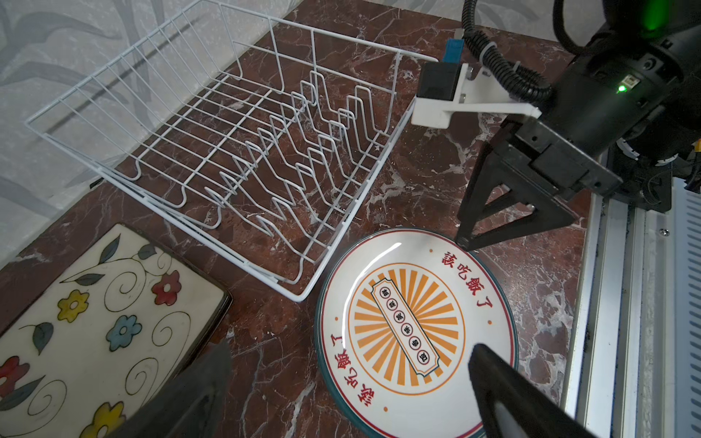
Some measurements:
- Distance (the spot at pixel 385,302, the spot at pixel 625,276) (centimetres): 29.3
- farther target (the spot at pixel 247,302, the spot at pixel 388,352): spot at pixel 247,302
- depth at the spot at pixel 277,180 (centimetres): 39.7
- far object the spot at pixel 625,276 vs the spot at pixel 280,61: spot at pixel 280,61
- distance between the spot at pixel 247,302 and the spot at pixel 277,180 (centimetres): 17.7
